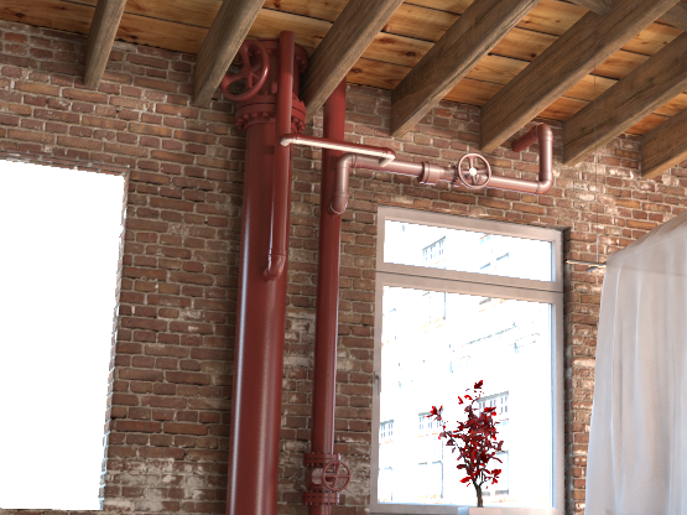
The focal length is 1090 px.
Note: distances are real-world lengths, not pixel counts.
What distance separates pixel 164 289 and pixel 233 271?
0.39 meters

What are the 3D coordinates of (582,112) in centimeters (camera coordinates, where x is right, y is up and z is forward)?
(147, 90, 670)

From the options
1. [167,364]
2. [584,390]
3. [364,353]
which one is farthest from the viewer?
[584,390]

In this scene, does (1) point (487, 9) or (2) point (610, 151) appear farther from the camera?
(2) point (610, 151)

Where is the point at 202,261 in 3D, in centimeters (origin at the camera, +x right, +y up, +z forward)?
(-75, -3, 593)

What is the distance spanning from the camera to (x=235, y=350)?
5676 mm

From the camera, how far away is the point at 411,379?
6.28 meters

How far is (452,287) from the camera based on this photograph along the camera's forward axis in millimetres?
6477

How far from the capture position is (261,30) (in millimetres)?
5886

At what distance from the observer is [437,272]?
6.47 m

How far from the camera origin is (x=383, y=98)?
6522 millimetres

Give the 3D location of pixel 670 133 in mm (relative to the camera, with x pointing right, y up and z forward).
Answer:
(2053, 783, 6790)

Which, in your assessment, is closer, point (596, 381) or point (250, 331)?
point (596, 381)

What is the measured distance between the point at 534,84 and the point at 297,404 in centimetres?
220

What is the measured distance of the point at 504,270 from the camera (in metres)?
6.65

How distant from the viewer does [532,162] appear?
22.2ft

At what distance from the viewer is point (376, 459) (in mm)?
6076

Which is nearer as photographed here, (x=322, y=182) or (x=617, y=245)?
(x=322, y=182)

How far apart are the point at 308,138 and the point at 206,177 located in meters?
0.70

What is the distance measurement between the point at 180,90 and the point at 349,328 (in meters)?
1.61

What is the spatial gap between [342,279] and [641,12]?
2.17 metres

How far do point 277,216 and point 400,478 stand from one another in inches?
66.0

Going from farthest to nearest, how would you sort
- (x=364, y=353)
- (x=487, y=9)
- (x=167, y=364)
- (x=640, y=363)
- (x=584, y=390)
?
(x=584, y=390) > (x=364, y=353) > (x=167, y=364) > (x=487, y=9) > (x=640, y=363)
